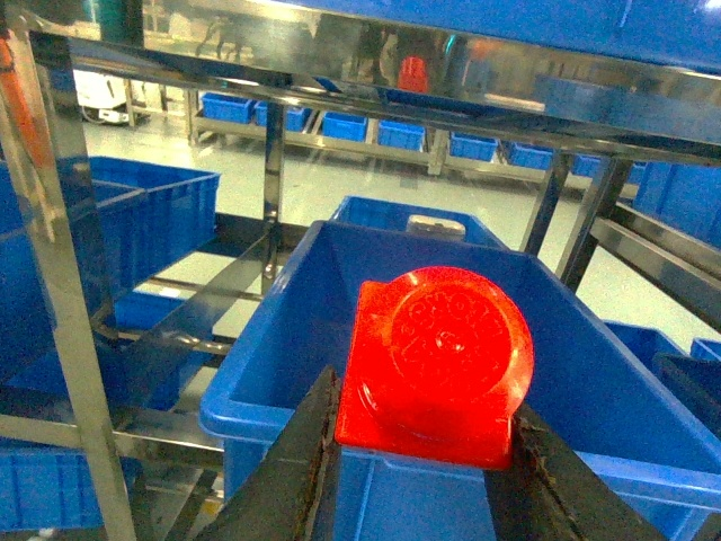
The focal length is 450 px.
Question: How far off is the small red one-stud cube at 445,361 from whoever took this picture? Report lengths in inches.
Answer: 2.9 in

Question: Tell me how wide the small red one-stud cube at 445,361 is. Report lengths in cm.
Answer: 3.1 cm

